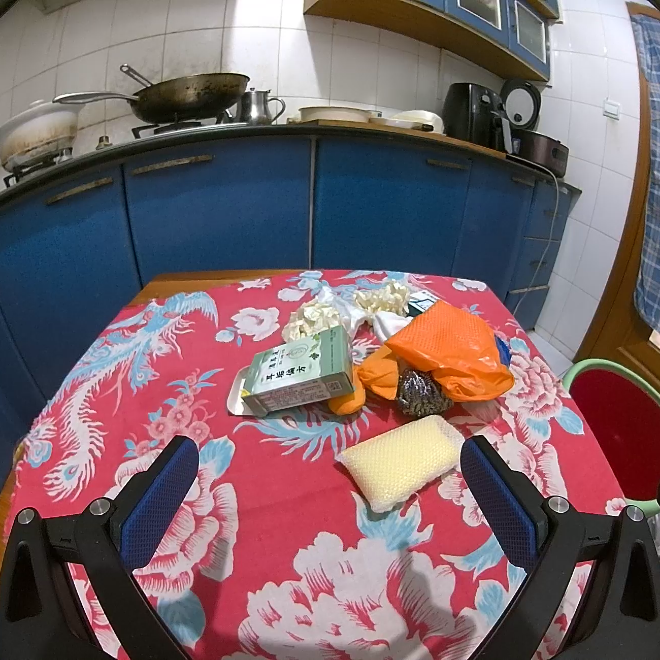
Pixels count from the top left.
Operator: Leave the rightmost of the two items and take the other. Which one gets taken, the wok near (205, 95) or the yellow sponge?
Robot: the wok
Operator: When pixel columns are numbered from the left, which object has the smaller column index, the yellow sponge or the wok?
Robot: the wok
